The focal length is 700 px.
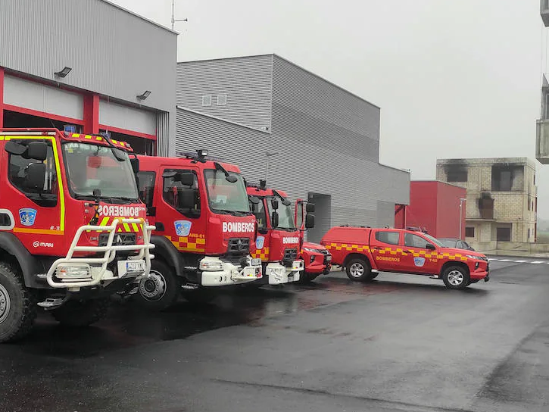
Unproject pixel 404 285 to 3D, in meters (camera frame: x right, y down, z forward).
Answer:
(4.01, 2.48, 22.39)

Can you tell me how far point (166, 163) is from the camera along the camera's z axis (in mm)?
14234

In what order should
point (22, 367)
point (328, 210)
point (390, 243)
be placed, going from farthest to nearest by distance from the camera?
point (328, 210), point (390, 243), point (22, 367)

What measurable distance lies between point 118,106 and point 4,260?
14.4 meters

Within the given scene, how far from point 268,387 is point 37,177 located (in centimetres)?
405

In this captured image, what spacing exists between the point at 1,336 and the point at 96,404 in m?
3.11

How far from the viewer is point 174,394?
7.01 meters

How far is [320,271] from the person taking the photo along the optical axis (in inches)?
803

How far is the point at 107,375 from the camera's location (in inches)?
301

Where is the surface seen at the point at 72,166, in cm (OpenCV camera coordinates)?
(-274, -53, 923)

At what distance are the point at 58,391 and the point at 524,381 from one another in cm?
551

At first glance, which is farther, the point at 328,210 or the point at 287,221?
the point at 328,210

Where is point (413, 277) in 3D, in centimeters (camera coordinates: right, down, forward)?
(506, 264, 2660)

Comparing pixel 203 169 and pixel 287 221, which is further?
pixel 287 221

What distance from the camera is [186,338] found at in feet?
34.0

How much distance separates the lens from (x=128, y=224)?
9.89 metres

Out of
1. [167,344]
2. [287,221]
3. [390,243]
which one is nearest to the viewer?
[167,344]

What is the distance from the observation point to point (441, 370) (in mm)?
9218

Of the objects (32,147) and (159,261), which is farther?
(159,261)

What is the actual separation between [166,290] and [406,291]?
9238 mm

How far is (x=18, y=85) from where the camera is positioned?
61.9 ft

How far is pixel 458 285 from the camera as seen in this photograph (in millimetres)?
22110

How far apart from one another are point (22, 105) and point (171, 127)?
7.00m
